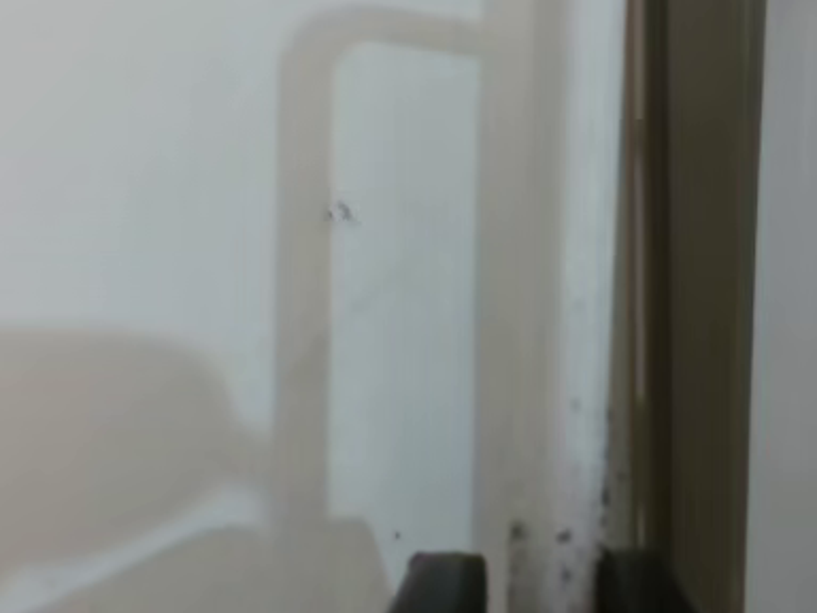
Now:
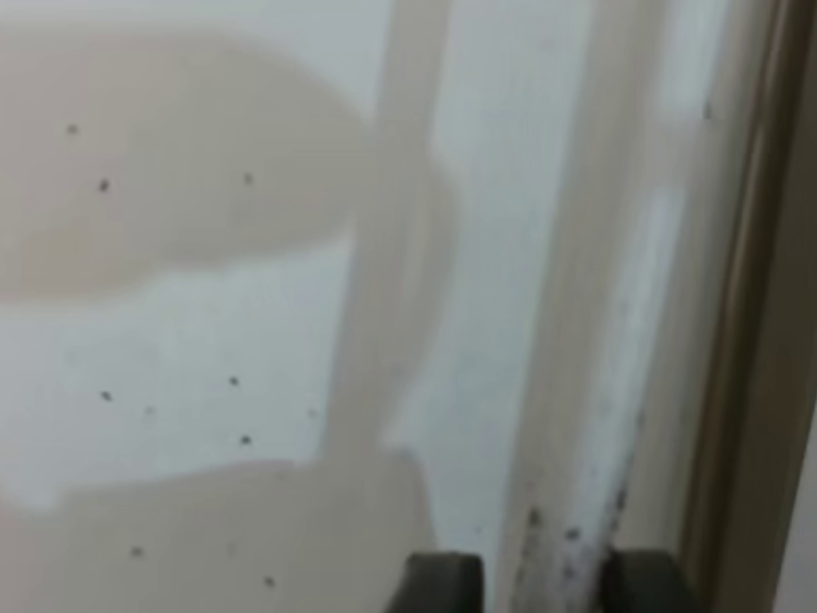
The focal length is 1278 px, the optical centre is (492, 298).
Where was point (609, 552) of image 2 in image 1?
on the gripper
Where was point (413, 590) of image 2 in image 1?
on the gripper
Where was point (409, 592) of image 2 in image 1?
on the gripper
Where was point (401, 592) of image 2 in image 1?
on the gripper
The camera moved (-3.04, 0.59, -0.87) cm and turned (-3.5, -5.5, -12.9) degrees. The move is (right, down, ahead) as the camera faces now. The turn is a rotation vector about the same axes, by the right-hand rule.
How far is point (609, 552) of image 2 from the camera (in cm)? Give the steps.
Match in image 1: it moves with the camera, so can't triangulate
Estimated depth ≈ 11.3 cm
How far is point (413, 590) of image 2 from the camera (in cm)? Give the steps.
Match in image 1: it moves with the camera, so can't triangulate
Estimated depth ≈ 10.7 cm
